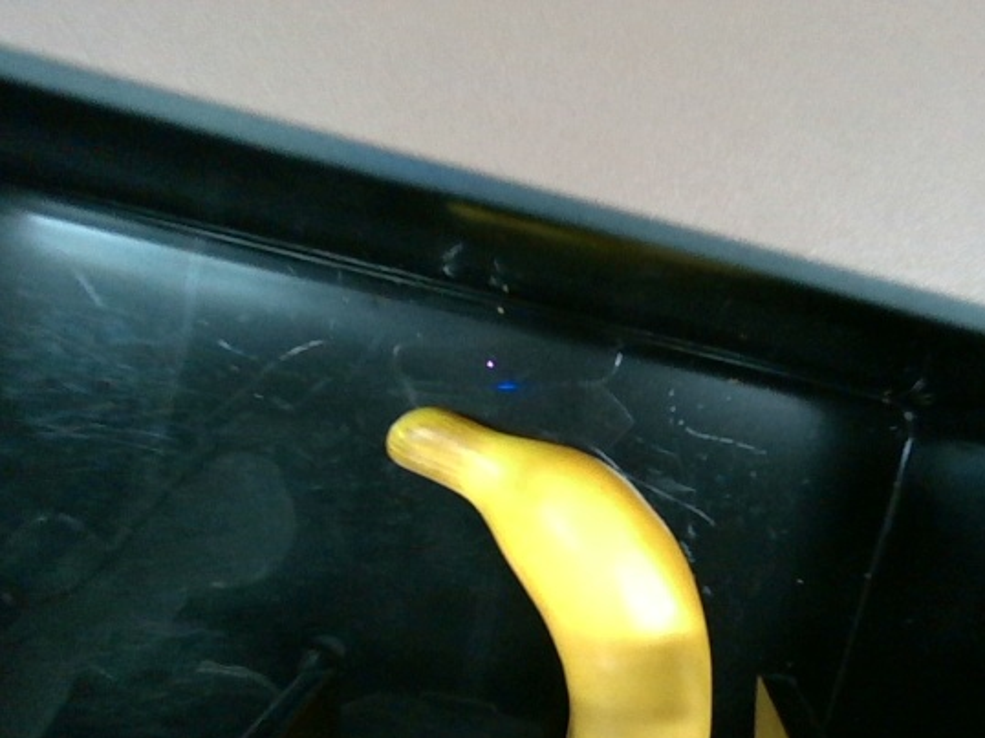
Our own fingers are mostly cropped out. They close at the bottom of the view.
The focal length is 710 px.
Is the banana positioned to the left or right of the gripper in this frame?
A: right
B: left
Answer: A
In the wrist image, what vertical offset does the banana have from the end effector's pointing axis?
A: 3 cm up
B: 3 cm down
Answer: A
